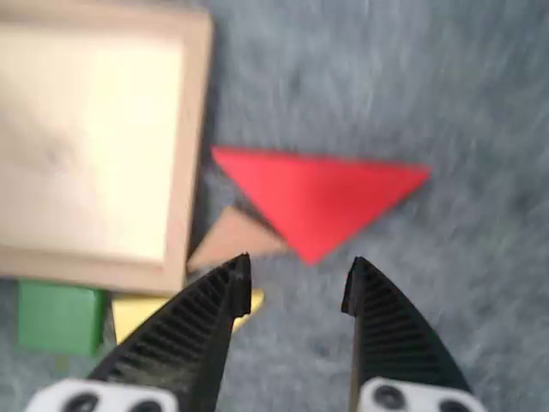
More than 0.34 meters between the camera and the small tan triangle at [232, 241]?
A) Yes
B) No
B)

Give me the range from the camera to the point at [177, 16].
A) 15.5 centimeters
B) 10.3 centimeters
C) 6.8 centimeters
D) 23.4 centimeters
A)

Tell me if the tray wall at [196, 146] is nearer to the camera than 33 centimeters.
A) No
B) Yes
B)

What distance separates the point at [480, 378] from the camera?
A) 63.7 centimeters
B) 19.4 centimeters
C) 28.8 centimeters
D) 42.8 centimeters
B)

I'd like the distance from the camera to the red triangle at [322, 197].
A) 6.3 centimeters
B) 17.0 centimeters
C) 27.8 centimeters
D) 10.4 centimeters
B)

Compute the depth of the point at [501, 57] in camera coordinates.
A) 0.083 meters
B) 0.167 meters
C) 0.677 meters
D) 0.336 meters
B)

